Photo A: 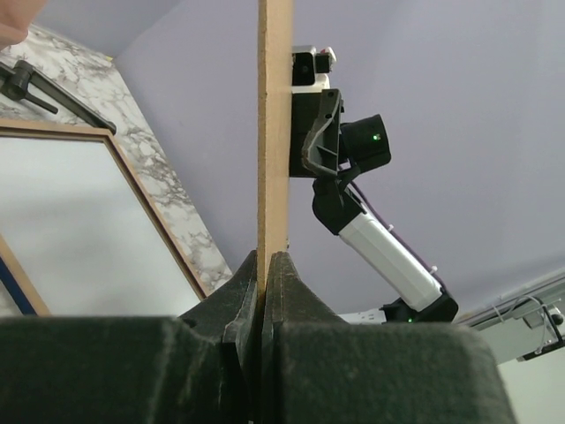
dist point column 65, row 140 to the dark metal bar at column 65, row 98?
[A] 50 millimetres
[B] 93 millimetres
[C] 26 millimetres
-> [B]
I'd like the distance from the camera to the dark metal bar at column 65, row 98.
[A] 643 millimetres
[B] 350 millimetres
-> [A]
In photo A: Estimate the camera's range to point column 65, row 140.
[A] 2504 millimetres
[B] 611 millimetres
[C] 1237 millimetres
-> [B]
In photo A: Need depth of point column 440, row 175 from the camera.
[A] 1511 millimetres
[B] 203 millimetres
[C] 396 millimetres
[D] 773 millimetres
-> [D]
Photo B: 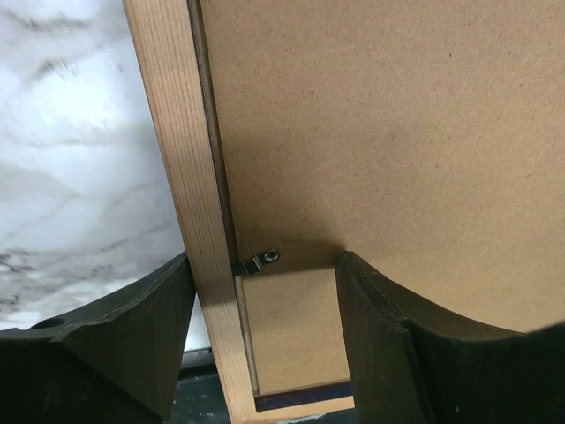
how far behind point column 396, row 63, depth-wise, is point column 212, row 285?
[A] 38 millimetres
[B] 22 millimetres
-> [B]
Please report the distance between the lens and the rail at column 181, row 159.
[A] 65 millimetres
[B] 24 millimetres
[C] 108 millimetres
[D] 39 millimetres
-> [C]
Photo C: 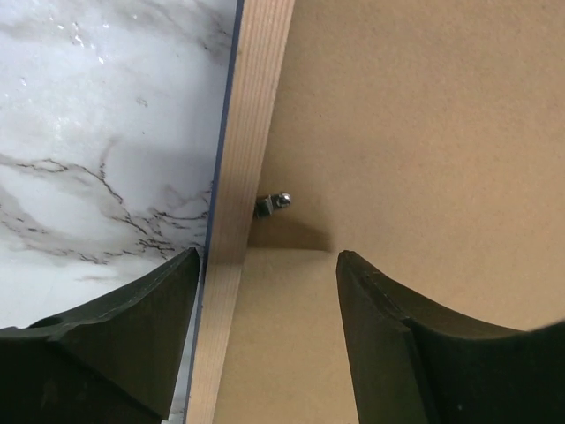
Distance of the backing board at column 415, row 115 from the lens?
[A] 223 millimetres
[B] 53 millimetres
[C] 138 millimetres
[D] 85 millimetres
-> [C]
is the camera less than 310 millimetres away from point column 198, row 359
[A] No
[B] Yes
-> [B]
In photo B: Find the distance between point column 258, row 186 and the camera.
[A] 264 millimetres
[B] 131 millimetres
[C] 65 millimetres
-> [B]
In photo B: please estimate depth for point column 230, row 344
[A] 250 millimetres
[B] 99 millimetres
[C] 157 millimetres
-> [C]
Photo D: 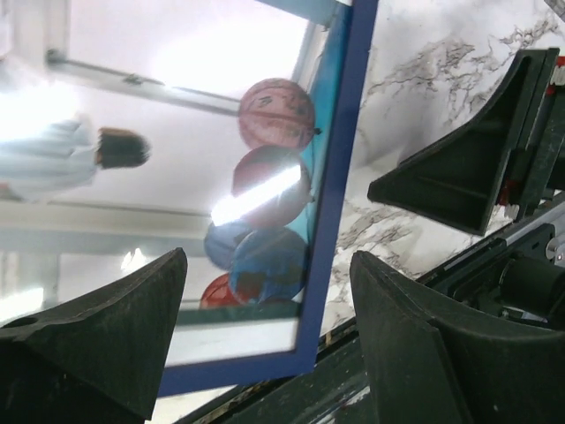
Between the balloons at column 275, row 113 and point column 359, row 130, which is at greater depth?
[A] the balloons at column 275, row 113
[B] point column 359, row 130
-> [B]
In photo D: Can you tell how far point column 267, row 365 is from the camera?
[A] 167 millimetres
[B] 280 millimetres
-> [B]
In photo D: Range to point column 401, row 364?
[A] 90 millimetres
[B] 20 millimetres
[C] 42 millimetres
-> [A]
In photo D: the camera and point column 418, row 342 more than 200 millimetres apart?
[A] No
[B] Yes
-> [A]
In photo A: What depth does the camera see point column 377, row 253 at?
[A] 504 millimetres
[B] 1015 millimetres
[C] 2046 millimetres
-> [A]
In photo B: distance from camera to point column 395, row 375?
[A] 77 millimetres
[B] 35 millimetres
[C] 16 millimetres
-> [A]
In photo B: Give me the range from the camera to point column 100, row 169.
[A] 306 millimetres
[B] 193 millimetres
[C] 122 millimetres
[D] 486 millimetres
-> [C]
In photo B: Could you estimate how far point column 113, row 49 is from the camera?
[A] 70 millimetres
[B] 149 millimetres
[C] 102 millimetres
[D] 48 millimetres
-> [C]
